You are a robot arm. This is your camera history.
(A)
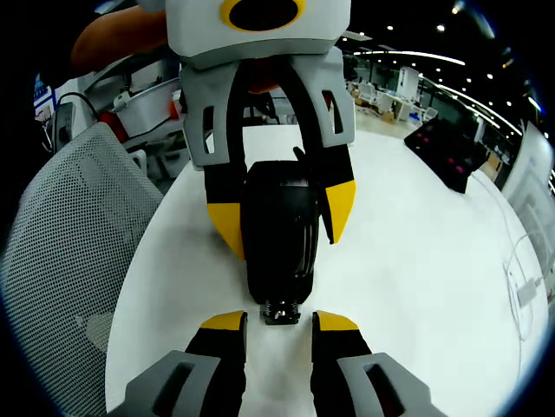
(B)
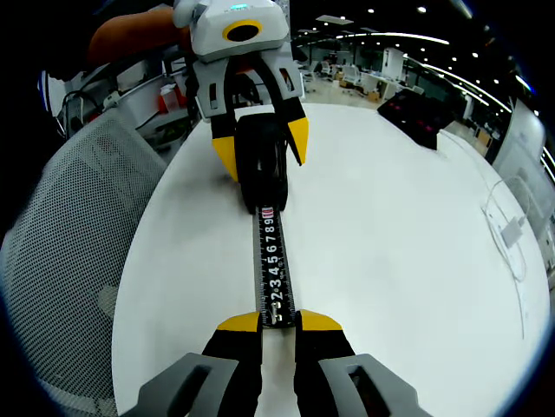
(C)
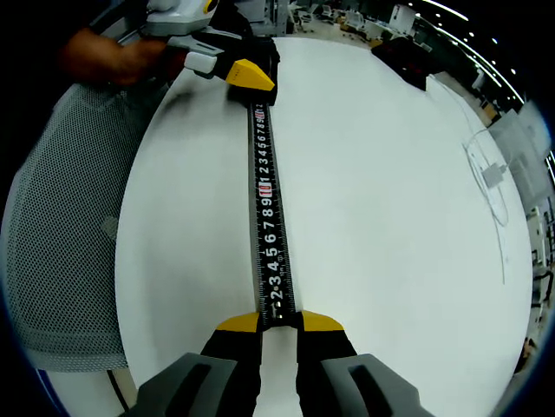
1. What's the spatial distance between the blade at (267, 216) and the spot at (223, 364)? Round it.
It comes to 10cm.
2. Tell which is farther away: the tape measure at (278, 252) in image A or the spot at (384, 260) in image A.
Farther: the spot at (384, 260) in image A
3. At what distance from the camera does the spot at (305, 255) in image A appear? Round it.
Somewhere near 11cm.
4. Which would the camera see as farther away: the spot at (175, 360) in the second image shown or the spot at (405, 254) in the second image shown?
The spot at (405, 254) in the second image shown is further away.
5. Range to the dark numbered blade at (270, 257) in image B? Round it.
15cm or so.
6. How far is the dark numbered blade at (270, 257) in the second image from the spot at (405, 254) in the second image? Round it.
approx 13cm
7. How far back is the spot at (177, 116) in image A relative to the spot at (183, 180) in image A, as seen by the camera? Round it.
Depth difference is 66cm.
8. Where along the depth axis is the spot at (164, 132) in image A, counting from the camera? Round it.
About 87cm.
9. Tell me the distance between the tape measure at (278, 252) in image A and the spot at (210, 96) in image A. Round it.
Straight line: 10cm.
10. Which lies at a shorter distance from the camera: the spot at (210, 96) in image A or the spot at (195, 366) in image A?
The spot at (195, 366) in image A is closest.
